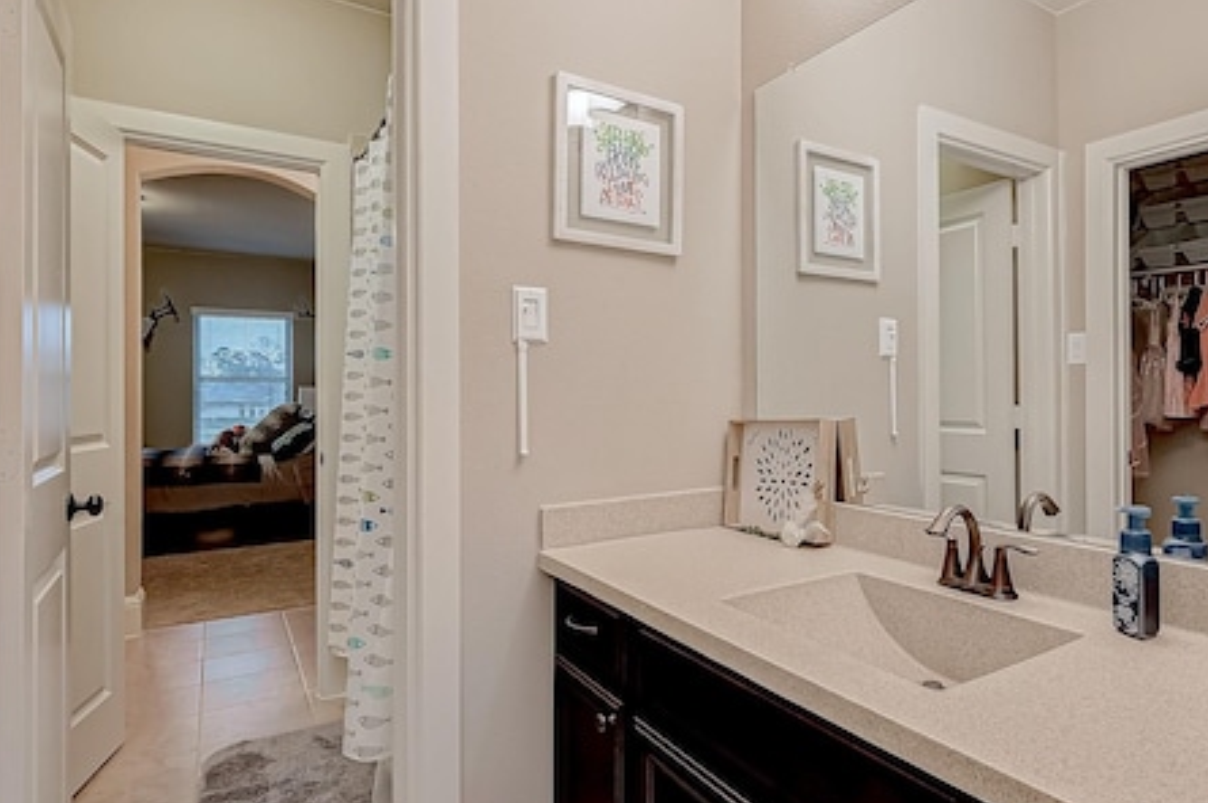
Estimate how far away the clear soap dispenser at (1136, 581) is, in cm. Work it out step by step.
Endpoints: (1136, 505), (1136, 639)
Actual size ≈ 19.7 cm
Size in pixels = 639 - 505 = 134 px
Focal length ≈ 740 px
Depth = focal length * actual size / size in pixels = 740 * 19.7 / 134 = 108.8 cm
